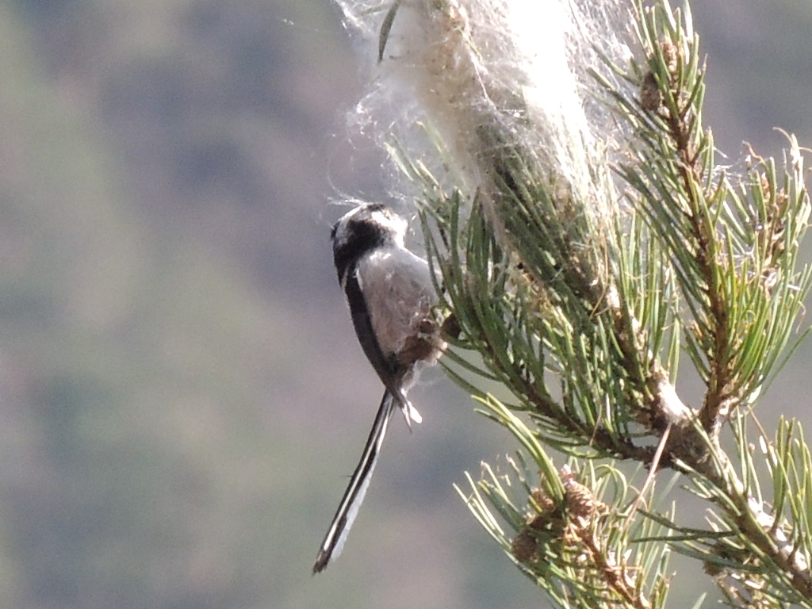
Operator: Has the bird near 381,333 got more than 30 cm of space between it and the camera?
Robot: yes
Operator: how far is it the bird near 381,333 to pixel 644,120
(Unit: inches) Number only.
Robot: 8.6
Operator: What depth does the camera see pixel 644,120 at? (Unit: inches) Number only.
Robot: 14.4
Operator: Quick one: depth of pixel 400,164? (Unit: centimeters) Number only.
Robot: 42.5
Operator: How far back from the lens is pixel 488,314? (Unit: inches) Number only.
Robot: 15.1
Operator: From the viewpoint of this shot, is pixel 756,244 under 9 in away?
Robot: no
